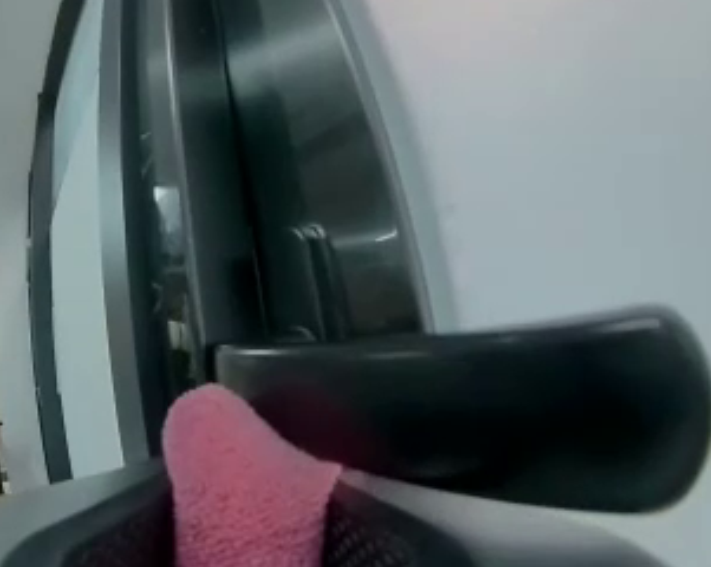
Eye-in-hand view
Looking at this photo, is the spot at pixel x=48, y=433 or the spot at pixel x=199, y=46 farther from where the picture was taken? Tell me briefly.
Probably the spot at pixel x=48, y=433.
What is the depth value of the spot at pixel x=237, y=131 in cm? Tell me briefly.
About 14.4 cm.
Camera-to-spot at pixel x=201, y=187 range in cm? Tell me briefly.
About 12.8 cm from the camera.
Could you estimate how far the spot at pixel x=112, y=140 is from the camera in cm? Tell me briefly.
The camera is 14.7 cm from the spot at pixel x=112, y=140.
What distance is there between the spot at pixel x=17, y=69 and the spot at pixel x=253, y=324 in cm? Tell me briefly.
Approximately 192.1 cm.
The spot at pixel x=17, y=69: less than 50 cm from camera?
No.
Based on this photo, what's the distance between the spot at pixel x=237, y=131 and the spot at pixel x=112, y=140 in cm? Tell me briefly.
Roughly 7.3 cm.
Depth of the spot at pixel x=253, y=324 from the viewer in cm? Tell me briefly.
The spot at pixel x=253, y=324 sits about 12.9 cm away.
